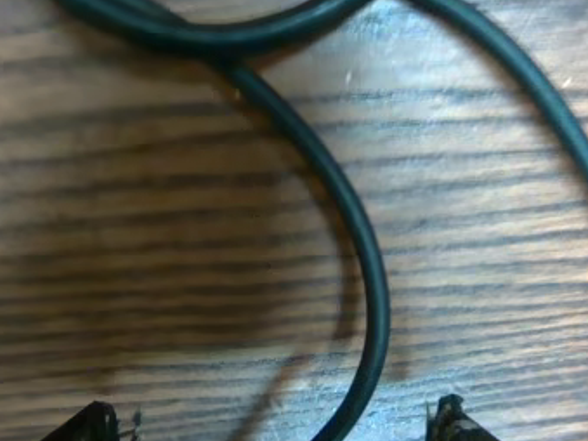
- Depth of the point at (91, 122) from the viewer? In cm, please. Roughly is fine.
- 10 cm.
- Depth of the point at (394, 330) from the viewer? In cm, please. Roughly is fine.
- 11 cm.
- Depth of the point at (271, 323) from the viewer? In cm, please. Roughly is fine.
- 11 cm.
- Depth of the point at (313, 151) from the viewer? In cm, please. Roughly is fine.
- 10 cm.
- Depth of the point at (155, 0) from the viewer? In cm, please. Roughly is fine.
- 9 cm.
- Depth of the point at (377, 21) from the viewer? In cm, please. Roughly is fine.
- 9 cm.
